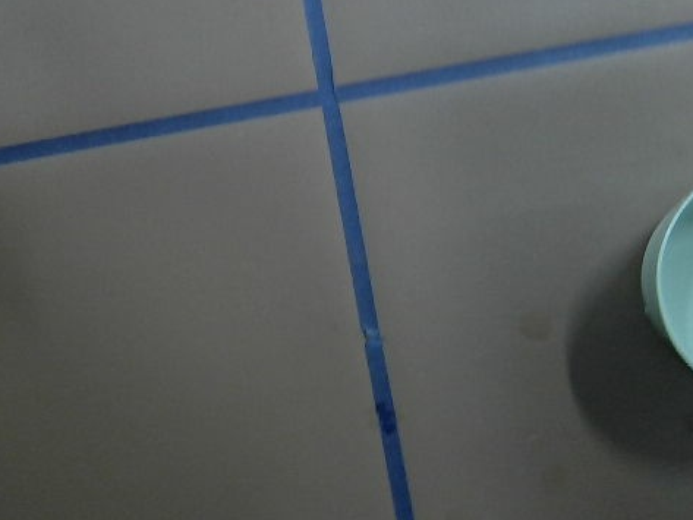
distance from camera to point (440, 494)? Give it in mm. 368 millimeters.
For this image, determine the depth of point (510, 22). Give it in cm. I'd estimate 37.1 centimeters.
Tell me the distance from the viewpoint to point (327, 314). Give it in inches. Its depth is about 14.5 inches.
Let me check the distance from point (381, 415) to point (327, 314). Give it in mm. About 62 millimeters, straight-line.
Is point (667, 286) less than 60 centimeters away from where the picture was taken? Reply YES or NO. YES
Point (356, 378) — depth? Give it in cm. 36.8 centimeters, roughly.
